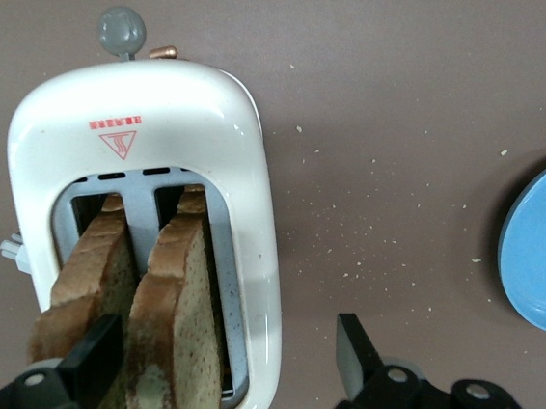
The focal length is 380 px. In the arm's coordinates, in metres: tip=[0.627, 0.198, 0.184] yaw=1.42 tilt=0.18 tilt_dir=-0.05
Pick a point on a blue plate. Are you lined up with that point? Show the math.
Blue plate: at (531, 232)
Going straight down, the gripper lands at: (233, 284)
Gap right in the picture ≈ 0.285 m
Gap up in the picture ≈ -0.047 m (measured parallel to the ground, though from here the point appears above the landing spot)
Picture right, in the arm's axes = (cos(yaw), sin(yaw)) = (cos(1.42), sin(1.42)) = (0.150, 0.989)
Picture up, in the arm's axes = (-sin(yaw), cos(yaw)) = (-0.989, 0.150)
Move = gap right × picture right + gap up × picture up = 0.285 × (0.150, 0.989) + (-0.047) × (-0.989, 0.150) = (0.089, 0.275) m
Goal = tip + move = (0.627, 0.198) + (0.089, 0.275) = (0.716, 0.473) m
Length of the move = √(0.089² + 0.275²) = 0.289 m
Lined up (within 0.02 m)? 0.289 ≥ 0.02, so no
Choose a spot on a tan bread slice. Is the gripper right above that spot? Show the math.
Tan bread slice: at (175, 370)
Going straight down, the gripper lands at: (233, 284)
Gap right in the picture ≈ -0.018 m
Gap up in the picture ≈ 0.005 m (measured parallel to the ground, though from here the point appears below the landing spot)
Picture right, in the arm's axes = (cos(yaw), sin(yaw)) = (cos(1.42), sin(1.42)) = (0.150, 0.989)
Picture up, in the arm's axes = (-sin(yaw), cos(yaw)) = (-0.989, 0.150)
Move = gap right × picture right + gap up × picture up = -0.018 × (0.150, 0.989) + 0.005 × (-0.989, 0.150) = (-0.008, -0.017) m
Goal = tip + move = (0.627, 0.198) + (-0.008, -0.017) = (0.619, 0.181) m
Length of the move = √((-0.008)² + (-0.017)²) = 0.019 m
Lined up (within 0.02 m)? 0.019 < 0.02, so yes
